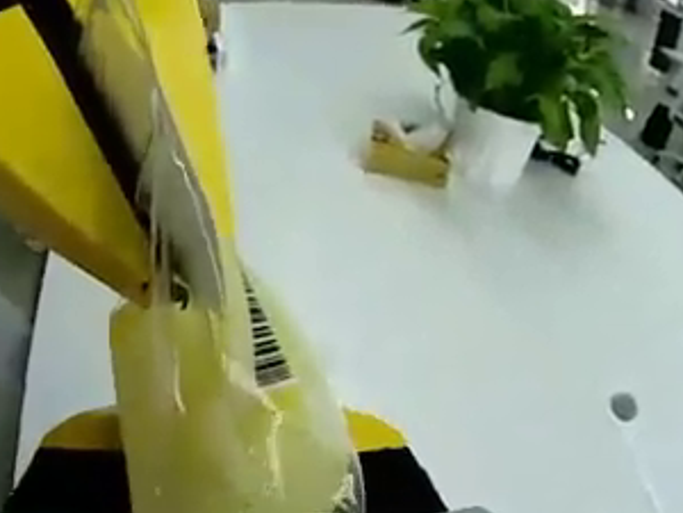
The white table near (515, 315) closer than the surface at (233, 7)? Answer: yes
Let me know the depth of the potted plant near (529, 60). Answer: 60.2 cm
I'm wondering how far the potted plant near (529, 60) is from the white table near (515, 315). Answer: 34.2 cm
